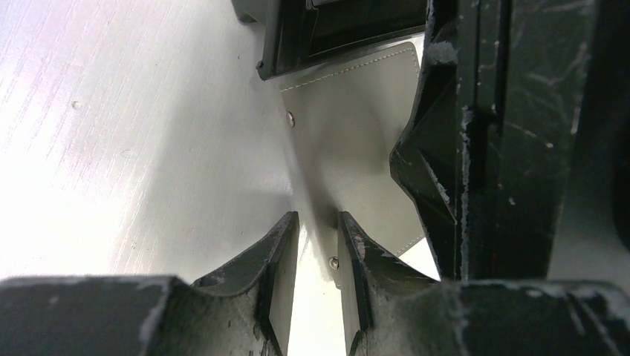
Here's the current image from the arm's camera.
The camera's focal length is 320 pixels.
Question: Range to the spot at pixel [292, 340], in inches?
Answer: I'd say 6.2 in.

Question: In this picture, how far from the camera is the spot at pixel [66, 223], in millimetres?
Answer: The spot at pixel [66, 223] sits about 106 mm away.

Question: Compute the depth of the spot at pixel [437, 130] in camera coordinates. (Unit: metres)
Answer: About 0.098 m from the camera.

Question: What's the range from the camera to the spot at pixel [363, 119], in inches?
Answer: Somewhere near 6.1 in.

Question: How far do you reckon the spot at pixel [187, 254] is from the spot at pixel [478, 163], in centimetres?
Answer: 11.1 cm or so.

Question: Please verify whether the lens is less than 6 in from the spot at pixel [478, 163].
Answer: yes

